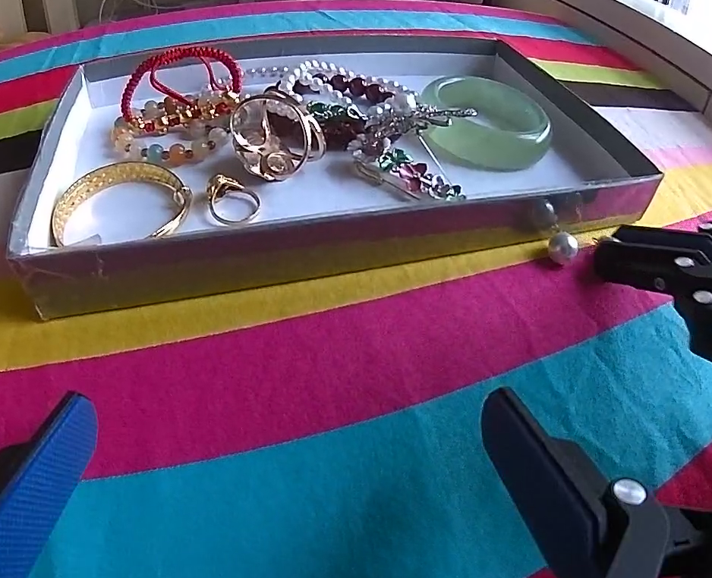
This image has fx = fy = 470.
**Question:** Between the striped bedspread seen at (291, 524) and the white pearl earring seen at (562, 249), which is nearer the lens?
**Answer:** striped bedspread

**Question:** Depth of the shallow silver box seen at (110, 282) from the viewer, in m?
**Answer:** 0.140

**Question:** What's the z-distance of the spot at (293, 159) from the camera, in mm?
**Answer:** 208

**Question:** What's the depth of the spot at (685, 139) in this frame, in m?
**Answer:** 0.325

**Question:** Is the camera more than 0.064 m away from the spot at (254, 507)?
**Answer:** Yes

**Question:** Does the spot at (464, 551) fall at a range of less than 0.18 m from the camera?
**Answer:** Yes

